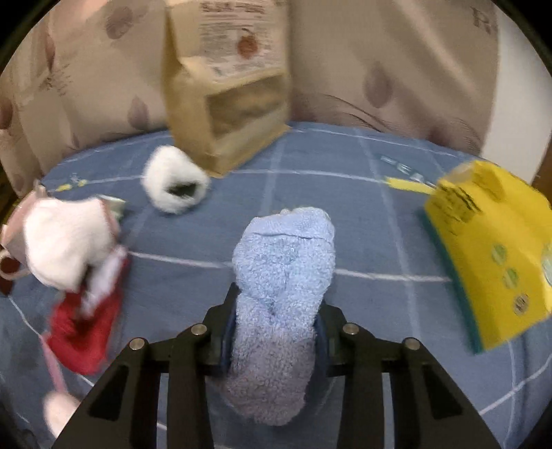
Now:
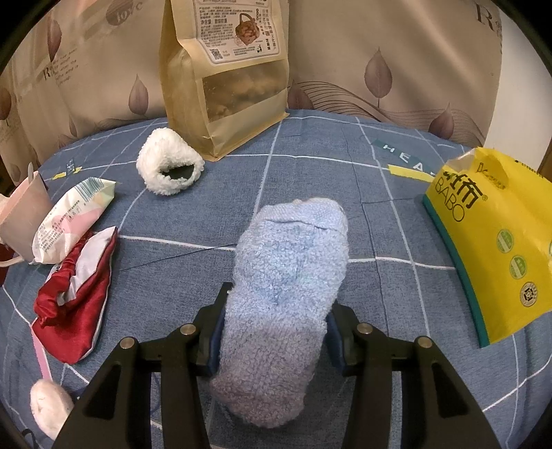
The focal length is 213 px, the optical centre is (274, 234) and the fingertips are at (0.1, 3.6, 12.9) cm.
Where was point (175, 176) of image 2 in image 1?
[182, 194]
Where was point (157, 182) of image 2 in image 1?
[165, 200]
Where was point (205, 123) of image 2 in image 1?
[209, 141]
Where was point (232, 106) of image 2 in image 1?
[235, 123]
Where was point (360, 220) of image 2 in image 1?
[358, 236]
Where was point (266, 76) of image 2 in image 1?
[267, 91]
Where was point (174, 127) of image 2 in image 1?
[178, 145]
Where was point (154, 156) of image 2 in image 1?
[162, 175]
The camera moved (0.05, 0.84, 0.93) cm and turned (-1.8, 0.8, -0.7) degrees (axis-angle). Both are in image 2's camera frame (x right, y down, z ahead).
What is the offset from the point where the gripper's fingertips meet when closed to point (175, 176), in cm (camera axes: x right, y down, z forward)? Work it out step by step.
In image 1: (182, 194)
Lens distortion: too large to triangulate
Depth ≈ 17.8 cm
Right of the camera ≈ -9.3 cm
Down from the camera ≈ -5.4 cm
Offset = (right, down, depth) - fingertips = (-9.3, -5.4, 17.8) - (0.1, 3.6, 12.9) = (-9.4, -9.0, 4.9) cm
Between the fingers? no
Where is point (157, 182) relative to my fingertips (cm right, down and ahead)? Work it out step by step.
In image 1: (165, 200)
Lens distortion: too large to triangulate
Depth ≈ 16.3 cm
Right of the camera ≈ -10.4 cm
Down from the camera ≈ -4.6 cm
Offset = (right, down, depth) - fingertips = (-10.4, -4.6, 16.3) - (0.1, 3.6, 12.9) = (-10.5, -8.2, 3.4) cm
Between the fingers? no
